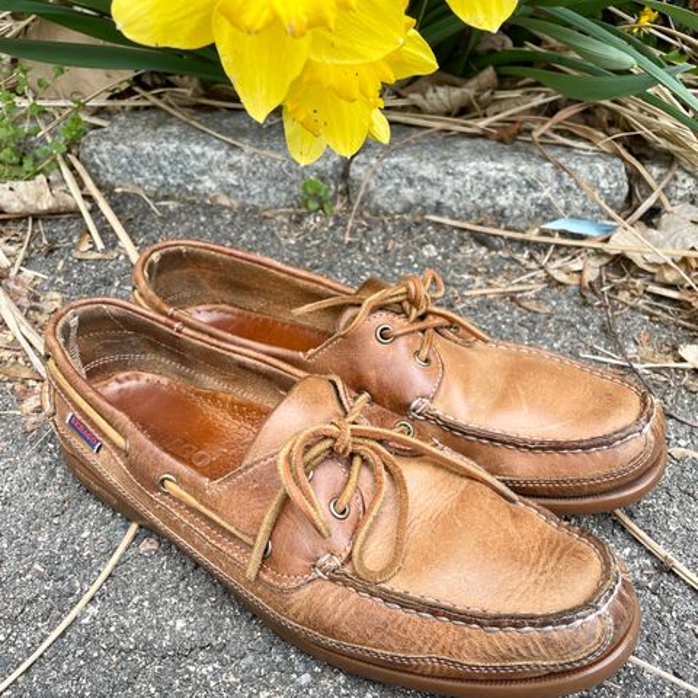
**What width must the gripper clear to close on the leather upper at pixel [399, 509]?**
0.105 m

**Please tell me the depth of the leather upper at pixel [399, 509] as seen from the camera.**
0.582 m

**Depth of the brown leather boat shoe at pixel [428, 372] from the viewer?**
0.648 m

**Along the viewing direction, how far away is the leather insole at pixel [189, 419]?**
0.676 m

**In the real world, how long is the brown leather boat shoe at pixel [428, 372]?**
0.281 m

